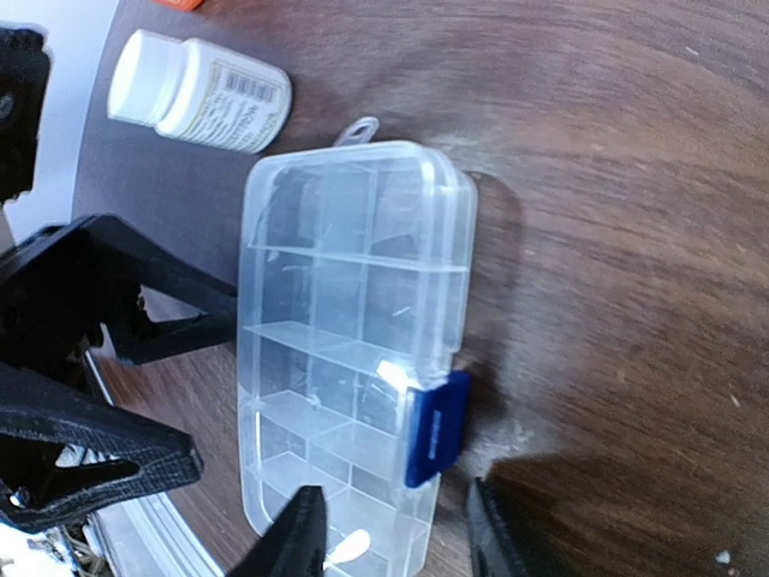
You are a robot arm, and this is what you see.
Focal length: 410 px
When handing tools across in bottom-to-top image order, which of the blue latch or the small white bottle at (201, 93) passes over last? the small white bottle
If the small white bottle at (201, 93) is dragged toward the blue latch, which side of the small white bottle at (201, 93) trails, right or left? left
If I tell you to grab whichever is farther left in the image, which do you take, the blue latch or the small white bottle at (201, 93)? the small white bottle
